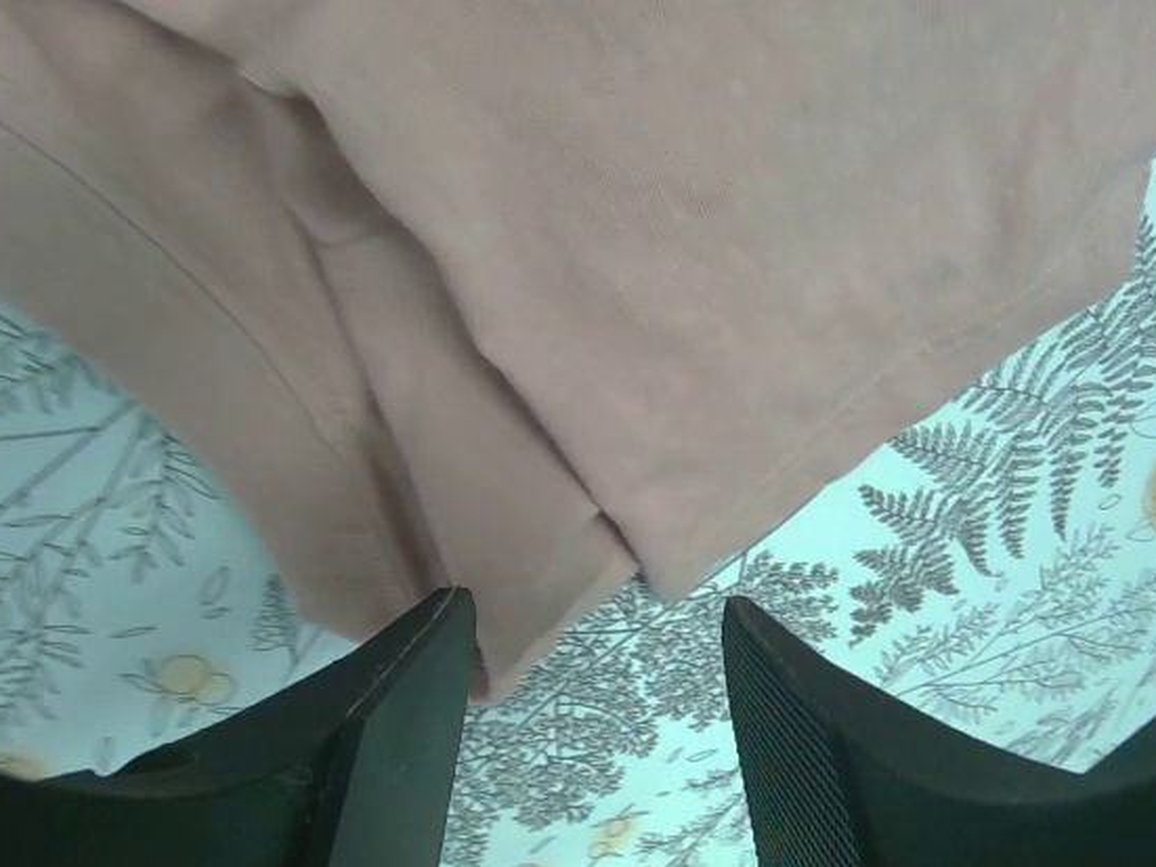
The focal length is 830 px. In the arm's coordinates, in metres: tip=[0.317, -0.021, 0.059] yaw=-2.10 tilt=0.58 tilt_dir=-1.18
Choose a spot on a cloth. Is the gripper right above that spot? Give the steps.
Cloth: pixel (519, 299)
Going straight down, the gripper lands at: (560, 569)
Offset right in the picture ≈ -0.007 m
Offset up in the picture ≈ 0.053 m
Picture right, in the arm's axes = (cos(yaw), sin(yaw)) = (cos(-2.10), sin(-2.10)) = (-0.505, -0.863)
Picture up, in the arm's axes = (-sin(yaw), cos(yaw)) = (0.863, -0.505)
Move = offset right * picture right + offset up * picture up = -0.007 * (-0.505, -0.863) + 0.053 * (0.863, -0.505) = (0.049, -0.021) m
New position = tip + move = (0.317, -0.021) + (0.049, -0.021) = (0.366, -0.042) m
Length of the move = sqrt(0.049^2 + (-0.021)^2) = 0.053 m
Lined up (within 0.02 m)? 0.053 >= 0.02, so no
